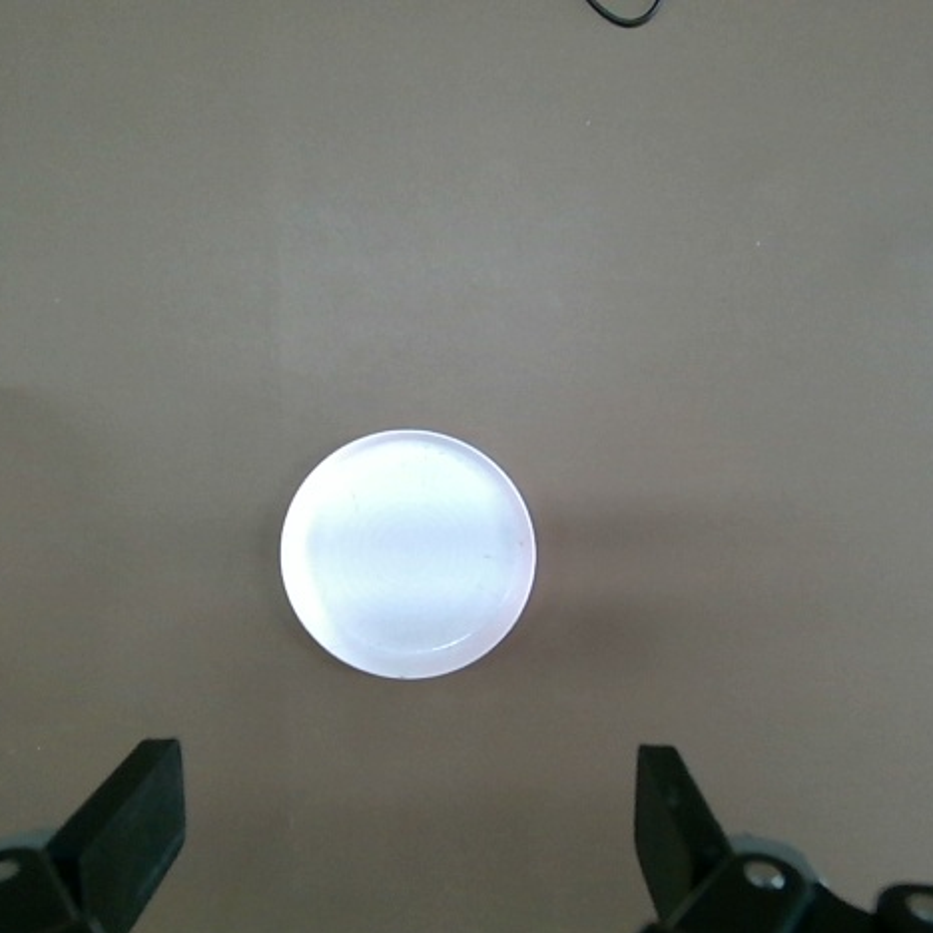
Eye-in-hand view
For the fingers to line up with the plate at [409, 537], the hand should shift 30 millimeters left.
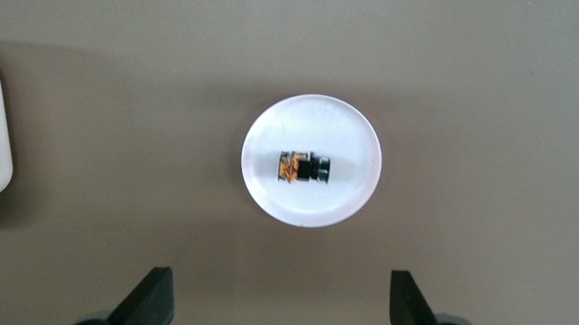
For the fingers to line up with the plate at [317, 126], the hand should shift 24 millimeters right.
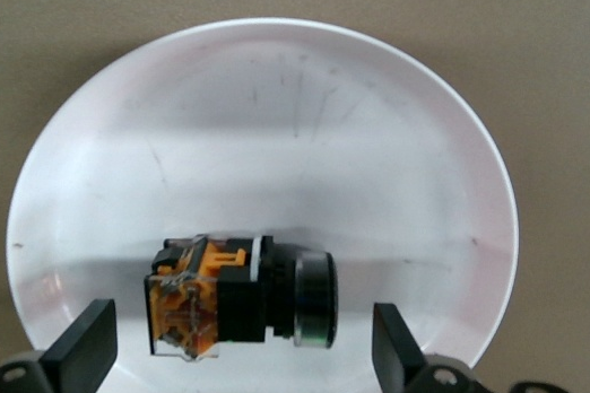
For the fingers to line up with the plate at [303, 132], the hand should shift 20 millimeters right.
